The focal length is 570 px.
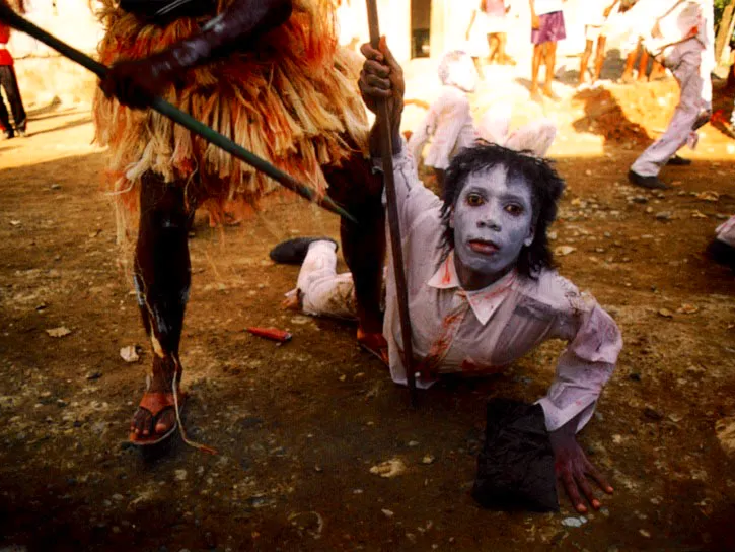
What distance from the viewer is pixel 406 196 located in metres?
2.21

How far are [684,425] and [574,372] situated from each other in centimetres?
52

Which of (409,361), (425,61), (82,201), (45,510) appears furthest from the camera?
(425,61)

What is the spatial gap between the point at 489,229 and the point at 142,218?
47.0 inches

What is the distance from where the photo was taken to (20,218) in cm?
452

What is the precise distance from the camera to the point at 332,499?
6.12 feet

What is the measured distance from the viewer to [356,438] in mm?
2132

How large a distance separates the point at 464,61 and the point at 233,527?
5.13m

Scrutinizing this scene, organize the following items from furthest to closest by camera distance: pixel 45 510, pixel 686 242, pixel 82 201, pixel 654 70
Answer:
pixel 654 70, pixel 82 201, pixel 686 242, pixel 45 510

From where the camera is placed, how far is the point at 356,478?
1951 mm

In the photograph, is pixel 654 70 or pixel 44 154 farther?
pixel 654 70

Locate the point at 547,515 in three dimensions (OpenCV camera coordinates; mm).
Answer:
(562, 747, 1791)

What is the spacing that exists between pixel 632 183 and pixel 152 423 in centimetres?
513

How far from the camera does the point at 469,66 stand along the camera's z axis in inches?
227

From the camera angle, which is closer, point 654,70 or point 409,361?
point 409,361

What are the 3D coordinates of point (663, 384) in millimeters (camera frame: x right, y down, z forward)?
(1246, 455, 2430)

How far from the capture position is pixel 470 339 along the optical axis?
2111 millimetres

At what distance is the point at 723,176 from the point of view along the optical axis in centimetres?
581

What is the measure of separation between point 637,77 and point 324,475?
922cm

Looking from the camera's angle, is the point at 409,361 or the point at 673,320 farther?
the point at 673,320

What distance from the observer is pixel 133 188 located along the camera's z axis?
208cm

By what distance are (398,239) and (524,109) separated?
6.45 metres

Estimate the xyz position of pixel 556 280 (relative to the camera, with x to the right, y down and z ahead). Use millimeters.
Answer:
(665, 16, 2028)
